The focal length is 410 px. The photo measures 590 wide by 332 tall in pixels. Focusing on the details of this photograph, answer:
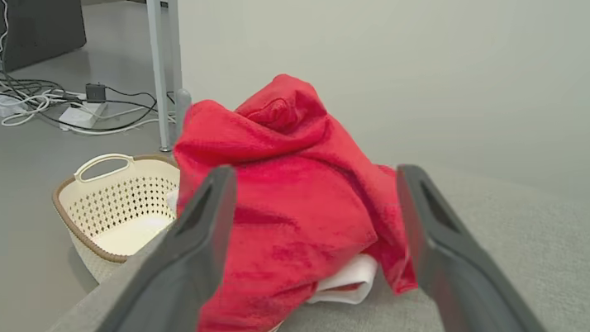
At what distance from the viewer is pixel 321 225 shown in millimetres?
241

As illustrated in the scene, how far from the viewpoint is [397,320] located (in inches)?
10.83

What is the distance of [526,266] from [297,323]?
19.7 cm

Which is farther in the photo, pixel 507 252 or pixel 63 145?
pixel 63 145

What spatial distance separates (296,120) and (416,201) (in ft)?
0.720

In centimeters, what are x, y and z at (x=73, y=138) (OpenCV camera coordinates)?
(-71.9, -9.1, 136.0)

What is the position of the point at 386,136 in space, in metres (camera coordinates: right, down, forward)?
(0.197, -0.063, 0.856)

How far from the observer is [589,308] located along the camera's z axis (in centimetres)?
28.3

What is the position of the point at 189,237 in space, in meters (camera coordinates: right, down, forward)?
(-0.021, 0.014, 0.084)

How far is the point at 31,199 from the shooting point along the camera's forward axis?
1065mm

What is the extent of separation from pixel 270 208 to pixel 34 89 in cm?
180.8

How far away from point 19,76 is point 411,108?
1.815 meters

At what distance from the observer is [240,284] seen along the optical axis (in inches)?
9.16

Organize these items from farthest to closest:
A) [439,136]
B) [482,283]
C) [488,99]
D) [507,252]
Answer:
[439,136] > [488,99] > [507,252] > [482,283]

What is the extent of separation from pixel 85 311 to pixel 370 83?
668 millimetres

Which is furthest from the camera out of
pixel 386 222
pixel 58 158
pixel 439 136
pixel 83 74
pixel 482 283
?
pixel 83 74

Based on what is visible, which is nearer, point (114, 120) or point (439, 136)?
point (439, 136)

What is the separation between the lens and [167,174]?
3.111ft

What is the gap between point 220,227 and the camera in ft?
0.299

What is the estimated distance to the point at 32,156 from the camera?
4.079ft

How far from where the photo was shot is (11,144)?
4.252 ft

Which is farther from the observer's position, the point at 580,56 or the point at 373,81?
the point at 373,81

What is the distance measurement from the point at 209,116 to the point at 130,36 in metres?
2.633
